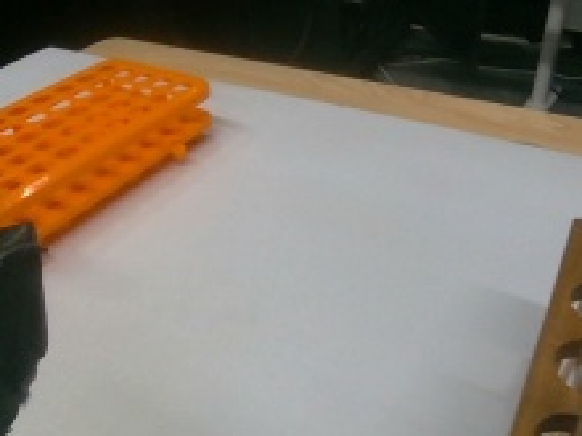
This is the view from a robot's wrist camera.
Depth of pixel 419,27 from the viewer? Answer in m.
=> Pixel 419,27 sits about 2.230 m away.
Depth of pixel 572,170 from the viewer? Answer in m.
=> Pixel 572,170 sits about 0.403 m away.
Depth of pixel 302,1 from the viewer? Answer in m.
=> Pixel 302,1 sits about 1.584 m away.
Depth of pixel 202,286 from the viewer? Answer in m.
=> Pixel 202,286 sits about 0.334 m away.
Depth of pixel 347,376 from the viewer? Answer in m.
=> Pixel 347,376 sits about 0.278 m away.
